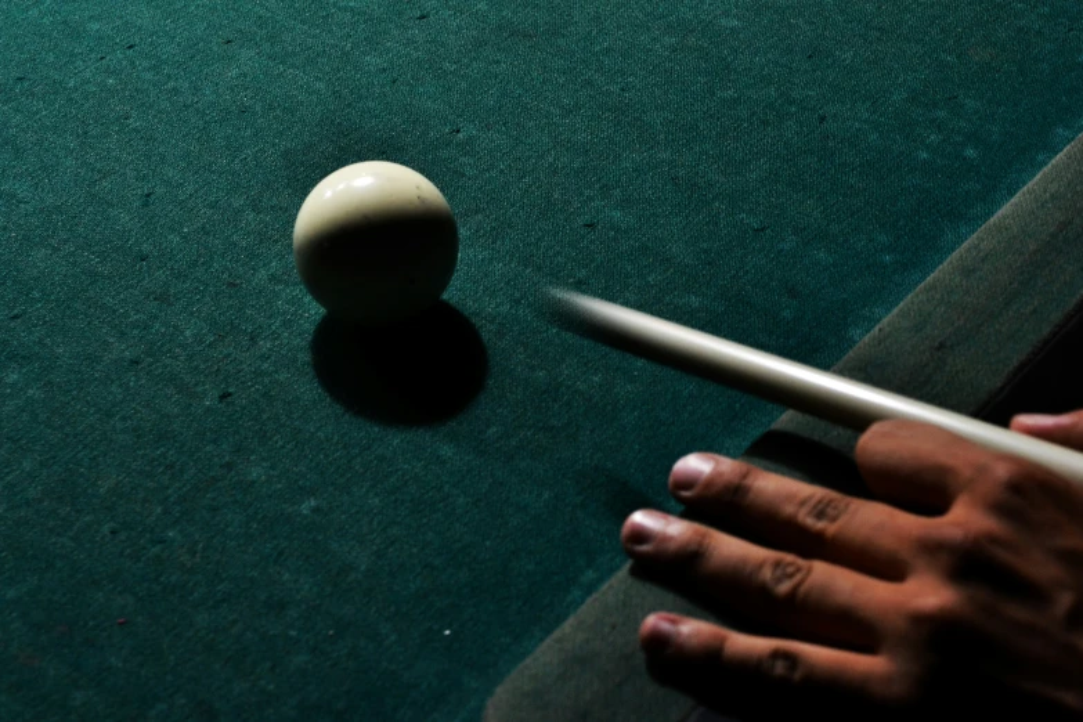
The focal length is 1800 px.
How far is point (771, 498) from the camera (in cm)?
46.7
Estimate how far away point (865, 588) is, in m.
0.443
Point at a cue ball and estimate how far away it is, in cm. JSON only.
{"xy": [375, 244], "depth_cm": 61.4}
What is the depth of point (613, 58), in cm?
82.8
